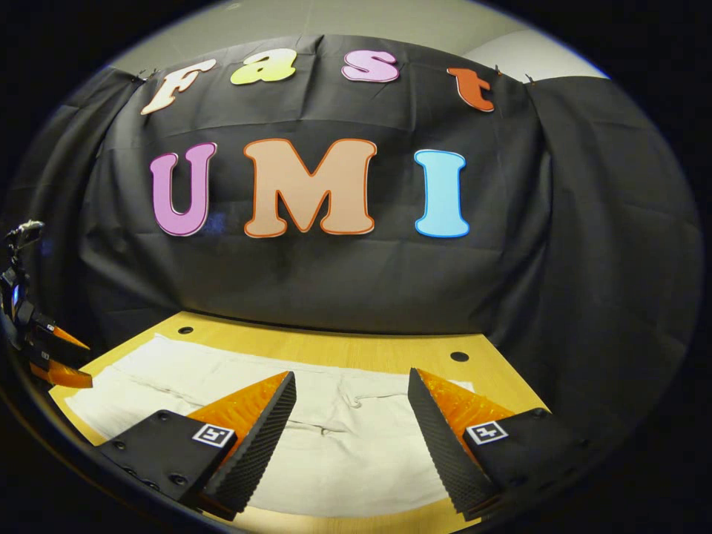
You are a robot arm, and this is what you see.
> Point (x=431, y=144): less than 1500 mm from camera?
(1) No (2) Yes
2
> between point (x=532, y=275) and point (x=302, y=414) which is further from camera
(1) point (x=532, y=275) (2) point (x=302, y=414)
1
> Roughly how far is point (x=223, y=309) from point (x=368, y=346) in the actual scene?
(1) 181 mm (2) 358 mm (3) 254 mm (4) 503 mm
4
